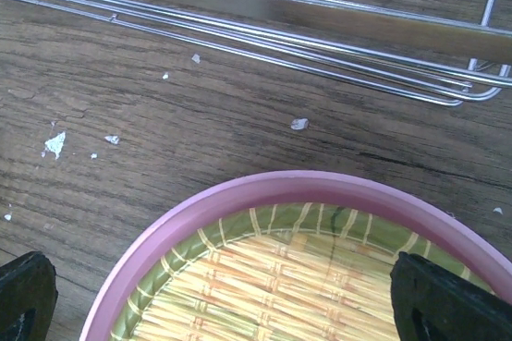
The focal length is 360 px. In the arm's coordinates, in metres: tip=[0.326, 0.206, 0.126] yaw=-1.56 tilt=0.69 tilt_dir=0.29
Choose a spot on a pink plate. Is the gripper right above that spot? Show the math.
Pink plate: pixel (279, 187)
Going straight down, the gripper lands at: (256, 256)
Error right in the image ≈ 0.011 m
Error up in the image ≈ 0.030 m
Image right, in the arm's axes = (cos(yaw), sin(yaw)) = (cos(-1.56), sin(-1.56)) = (0.011, -1.000)
Image up, in the arm's axes = (-sin(yaw), cos(yaw)) = (1.000, 0.011)
Move = error right * image right + error up * image up = 0.011 * (0.011, -1.000) + 0.030 * (1.000, 0.011) = (0.030, -0.011) m
Goal = tip + move = (0.326, 0.206) + (0.030, -0.011) = (0.356, 0.195) m
Distance to move = sqrt(0.030^2 + (-0.011)^2) = 0.032 m
Lined up (within 0.02 m)? 0.032 >= 0.02, so no
